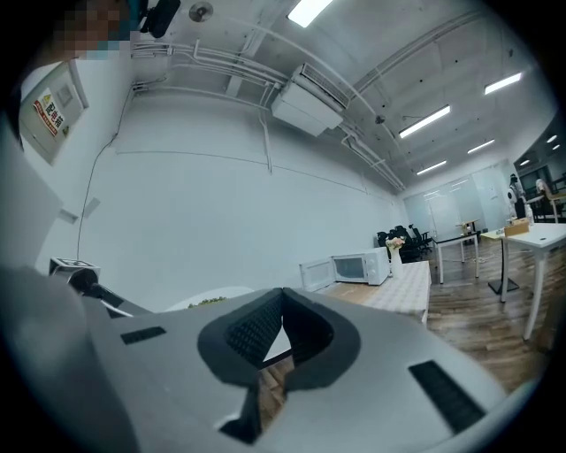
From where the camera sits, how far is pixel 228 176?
1196 millimetres

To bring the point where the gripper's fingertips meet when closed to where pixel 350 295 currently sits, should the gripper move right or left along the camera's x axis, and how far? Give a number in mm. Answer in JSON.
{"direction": "right", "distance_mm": 472}

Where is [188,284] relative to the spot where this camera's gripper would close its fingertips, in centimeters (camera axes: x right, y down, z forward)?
(-68.9, 40.0, 71.8)

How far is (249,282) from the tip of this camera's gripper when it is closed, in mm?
1103

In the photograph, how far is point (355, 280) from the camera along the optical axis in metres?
0.972

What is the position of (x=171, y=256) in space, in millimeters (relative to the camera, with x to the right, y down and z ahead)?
(-821, 240, 804)

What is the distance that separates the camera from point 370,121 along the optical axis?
7.932 feet

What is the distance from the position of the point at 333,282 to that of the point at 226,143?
176.5cm

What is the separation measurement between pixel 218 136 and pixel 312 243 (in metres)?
1.616

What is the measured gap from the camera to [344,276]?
1.089m

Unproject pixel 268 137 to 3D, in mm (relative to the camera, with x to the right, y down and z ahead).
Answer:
(-178, -1089, 1517)

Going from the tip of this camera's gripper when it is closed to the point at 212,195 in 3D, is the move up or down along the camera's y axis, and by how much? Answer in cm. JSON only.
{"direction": "up", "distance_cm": 29.4}

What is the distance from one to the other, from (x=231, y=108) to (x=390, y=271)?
8.447ft

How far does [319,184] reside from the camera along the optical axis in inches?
75.52

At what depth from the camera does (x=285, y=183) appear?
1.552m

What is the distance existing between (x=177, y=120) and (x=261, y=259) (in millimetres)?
1714

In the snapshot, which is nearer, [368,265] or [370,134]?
[368,265]

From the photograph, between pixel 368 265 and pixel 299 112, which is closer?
pixel 368 265

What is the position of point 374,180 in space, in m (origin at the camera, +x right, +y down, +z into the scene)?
(2.879, -1.364, 3.595)

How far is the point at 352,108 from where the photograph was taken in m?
2.093

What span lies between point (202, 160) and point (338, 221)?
1901 mm

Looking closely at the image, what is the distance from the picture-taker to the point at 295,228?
1.474 metres

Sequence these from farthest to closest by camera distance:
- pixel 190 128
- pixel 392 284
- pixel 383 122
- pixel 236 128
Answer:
pixel 383 122 → pixel 236 128 → pixel 190 128 → pixel 392 284

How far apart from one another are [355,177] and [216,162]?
9.447 feet

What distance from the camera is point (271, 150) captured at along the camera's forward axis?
1.567 meters

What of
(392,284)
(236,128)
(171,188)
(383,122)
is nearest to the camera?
(392,284)

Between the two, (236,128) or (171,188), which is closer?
(171,188)
